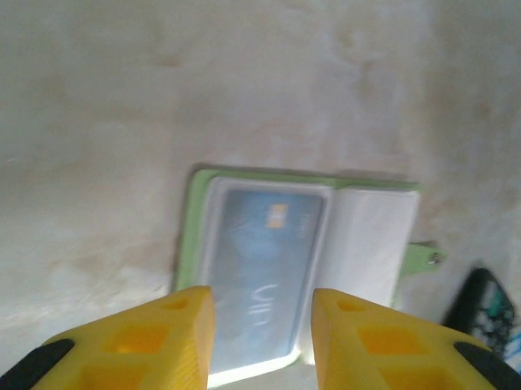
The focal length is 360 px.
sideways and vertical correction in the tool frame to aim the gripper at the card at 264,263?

right by 0.1cm, down by 3.4cm

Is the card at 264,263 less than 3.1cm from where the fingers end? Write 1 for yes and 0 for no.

0

